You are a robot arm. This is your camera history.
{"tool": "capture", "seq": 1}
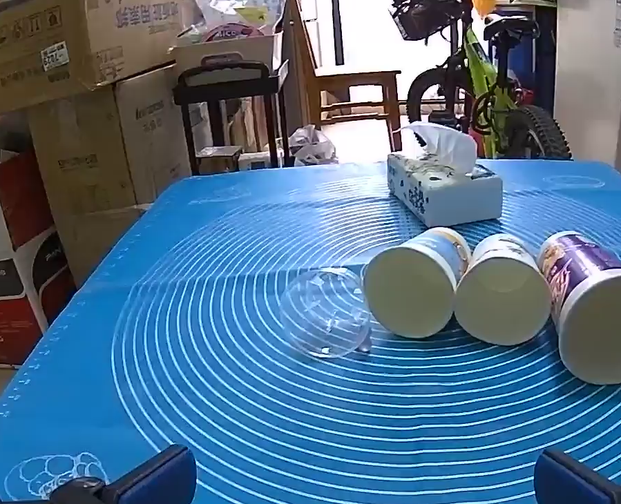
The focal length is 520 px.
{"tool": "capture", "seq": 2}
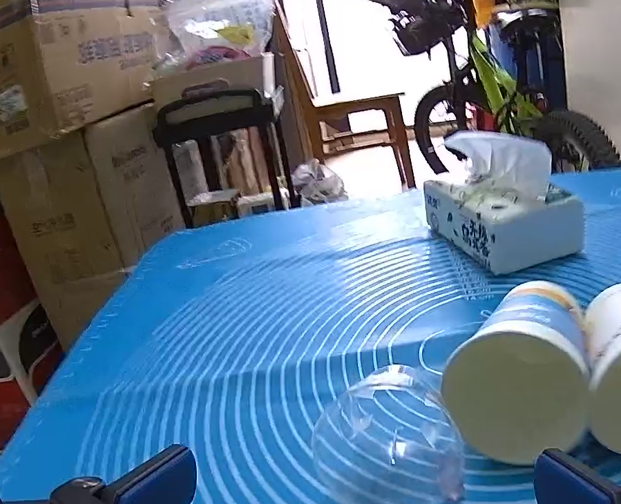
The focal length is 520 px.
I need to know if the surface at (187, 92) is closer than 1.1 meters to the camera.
yes
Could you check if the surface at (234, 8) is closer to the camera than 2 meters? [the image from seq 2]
yes
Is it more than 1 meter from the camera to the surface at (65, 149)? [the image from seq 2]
no
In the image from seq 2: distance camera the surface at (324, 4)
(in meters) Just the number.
2.784
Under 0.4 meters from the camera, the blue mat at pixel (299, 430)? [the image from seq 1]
yes
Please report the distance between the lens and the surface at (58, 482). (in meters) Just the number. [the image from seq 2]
0.260
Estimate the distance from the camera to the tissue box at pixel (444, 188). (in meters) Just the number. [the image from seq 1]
0.508
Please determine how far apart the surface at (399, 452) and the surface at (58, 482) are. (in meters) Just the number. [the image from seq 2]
0.202
